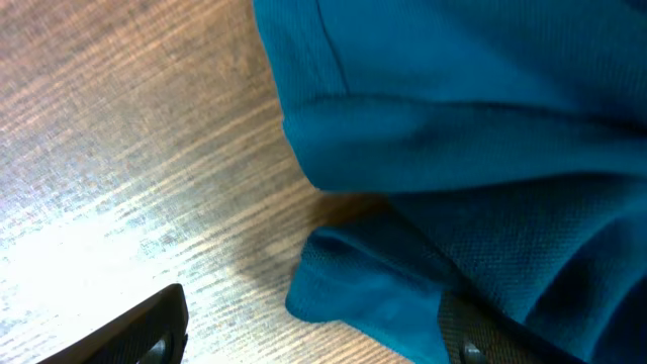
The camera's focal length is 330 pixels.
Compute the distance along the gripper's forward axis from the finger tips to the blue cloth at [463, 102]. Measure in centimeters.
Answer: around 3.2 centimeters
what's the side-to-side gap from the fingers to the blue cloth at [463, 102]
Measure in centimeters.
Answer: 4.5 centimeters right
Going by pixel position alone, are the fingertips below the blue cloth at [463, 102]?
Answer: yes
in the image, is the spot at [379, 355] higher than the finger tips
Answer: no
